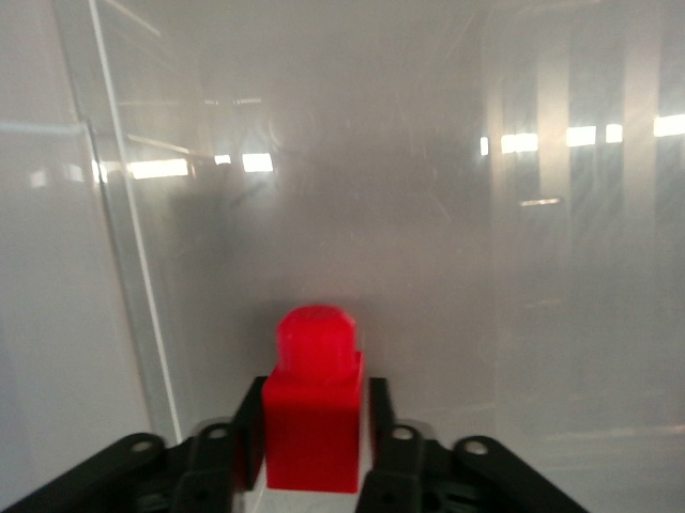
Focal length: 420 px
Operator: I'd like to know the width of the red block. Tell me briefly.
Robot: A grasp on the red block requires a jaw opening of about 33 mm.
Operator: Looking at this picture, how long is the red block? Tell me briefly.
Robot: The length of the red block is about 62 mm.
